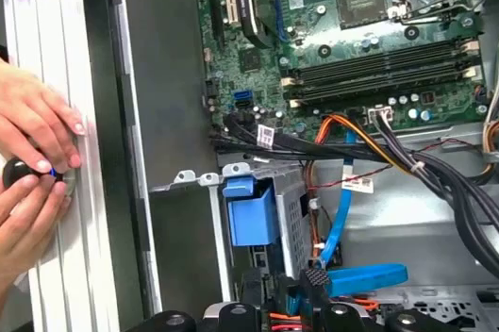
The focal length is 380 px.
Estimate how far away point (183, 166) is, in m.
0.295
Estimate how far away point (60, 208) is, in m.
0.434
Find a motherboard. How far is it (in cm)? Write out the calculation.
Location: (334, 10)
Edges: (200, 30), (473, 9)
Size in pixels = √((473 − 200)² + (30 − 9)²) = 274 px
Actual size ≈ 24.6 cm
Depth = focal length × actual size ÷ size in pixels = 380 × 24.6 ÷ 274 = 34.1 cm
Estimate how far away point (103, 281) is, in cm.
44.2
